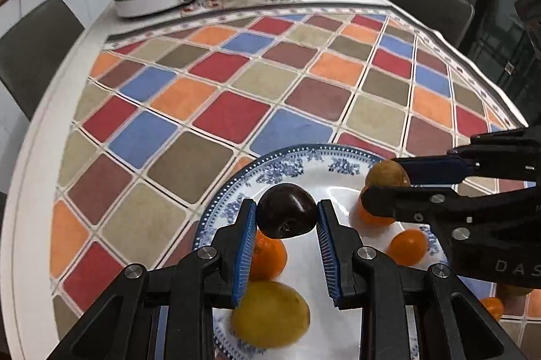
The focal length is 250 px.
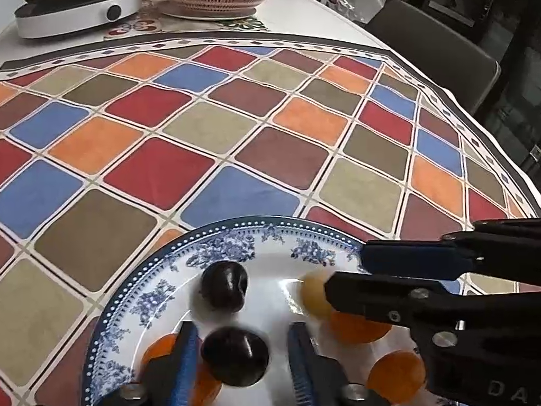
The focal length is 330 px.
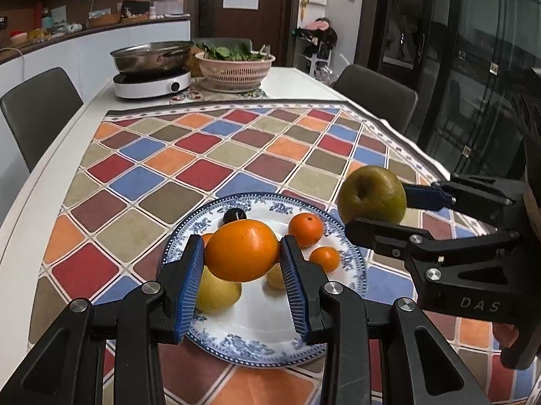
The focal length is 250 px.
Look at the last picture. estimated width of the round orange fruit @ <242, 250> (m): 0.031
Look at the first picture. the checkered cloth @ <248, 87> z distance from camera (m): 0.309
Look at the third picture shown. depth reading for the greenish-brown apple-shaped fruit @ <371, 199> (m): 0.135
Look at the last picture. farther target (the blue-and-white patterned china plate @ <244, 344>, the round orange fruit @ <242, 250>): blue-and-white patterned china plate
